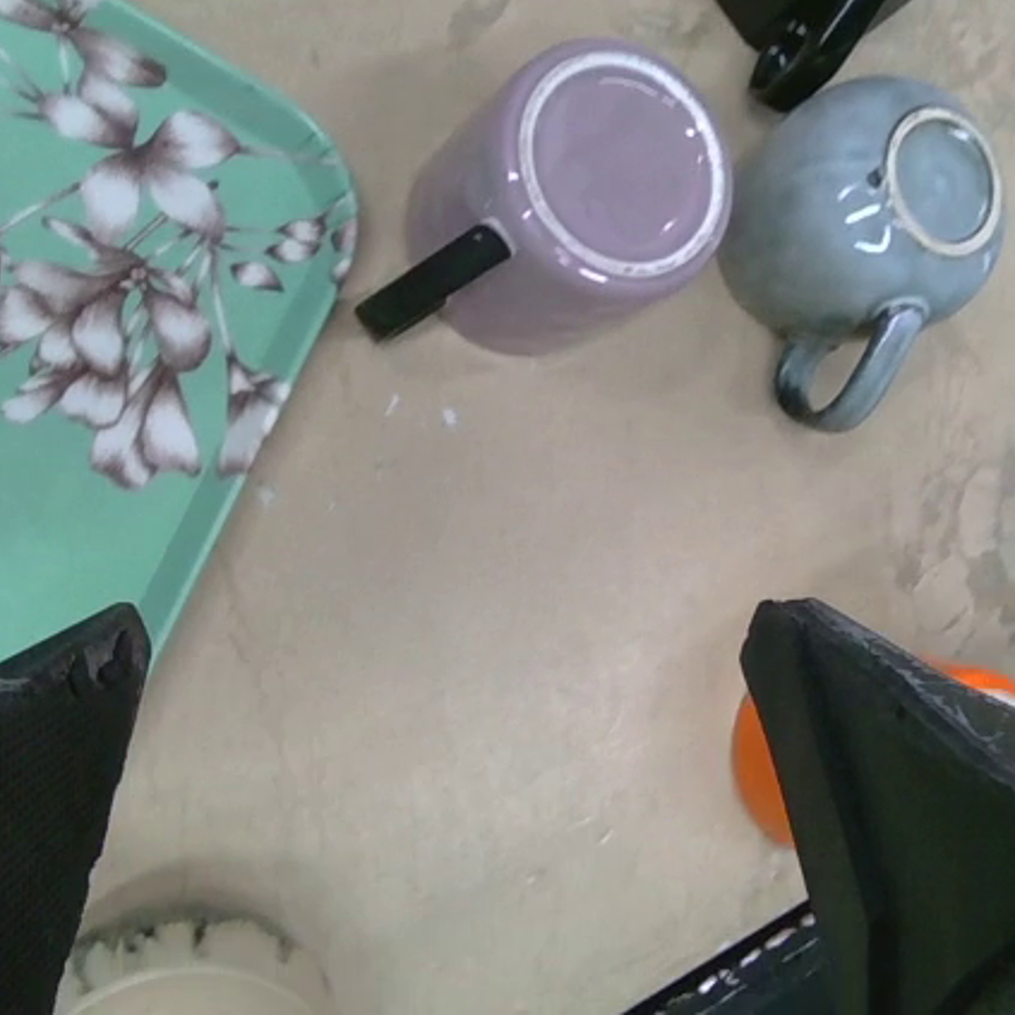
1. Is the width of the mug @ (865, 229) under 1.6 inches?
No
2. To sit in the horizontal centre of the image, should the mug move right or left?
Left
